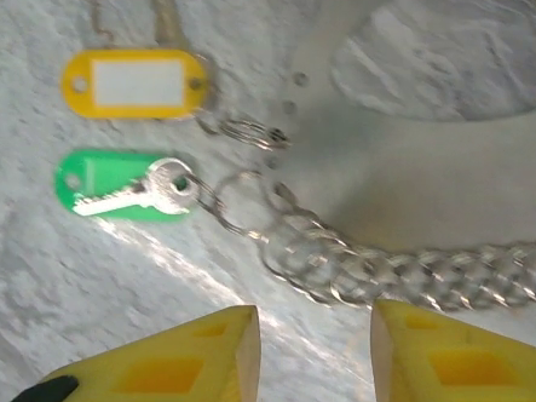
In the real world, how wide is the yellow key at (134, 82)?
22 mm
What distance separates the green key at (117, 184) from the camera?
157 mm
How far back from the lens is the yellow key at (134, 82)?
154 mm
